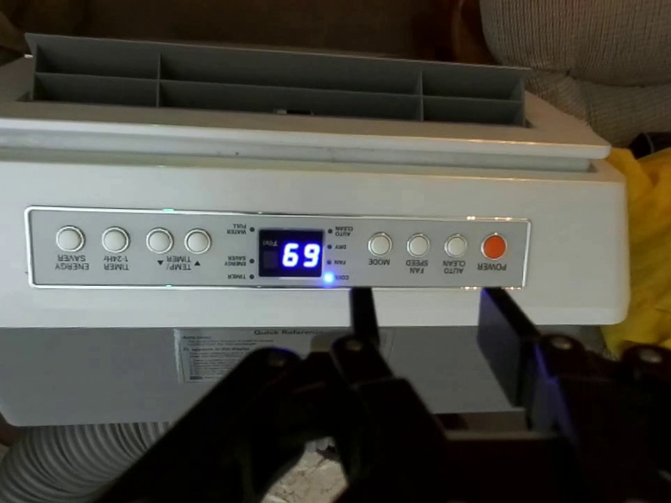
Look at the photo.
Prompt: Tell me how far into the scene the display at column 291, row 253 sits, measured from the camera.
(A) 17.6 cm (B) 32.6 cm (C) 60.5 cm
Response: B

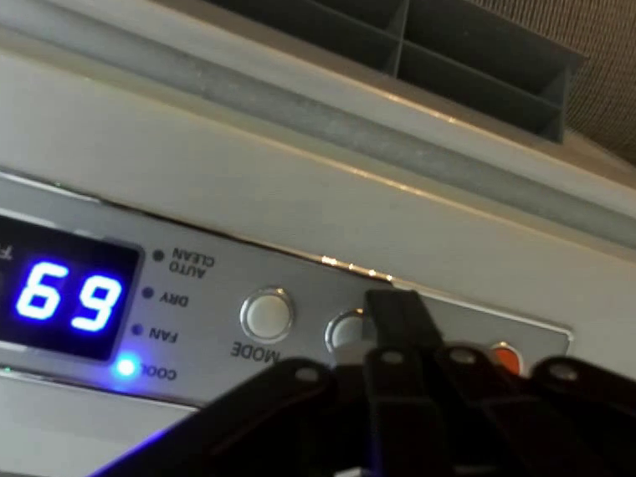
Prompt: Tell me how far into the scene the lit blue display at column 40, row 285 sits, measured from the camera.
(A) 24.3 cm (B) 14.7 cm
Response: B

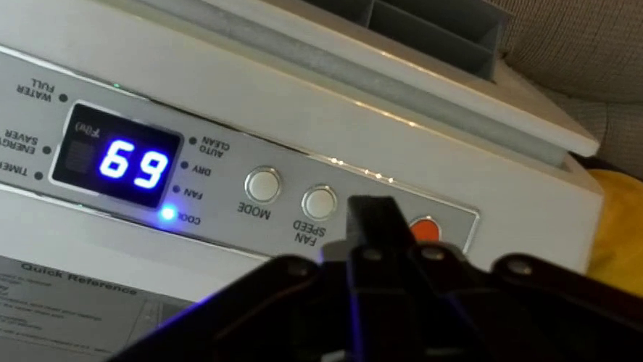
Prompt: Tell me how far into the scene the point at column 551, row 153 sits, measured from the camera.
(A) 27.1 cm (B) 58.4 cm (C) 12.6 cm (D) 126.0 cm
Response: A

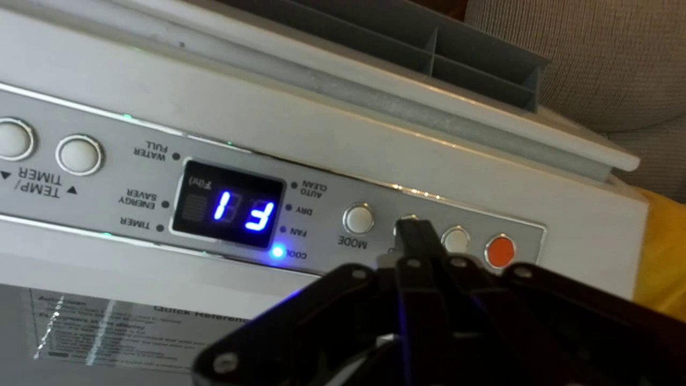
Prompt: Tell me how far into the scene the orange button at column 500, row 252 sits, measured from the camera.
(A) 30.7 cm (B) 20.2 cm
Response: B

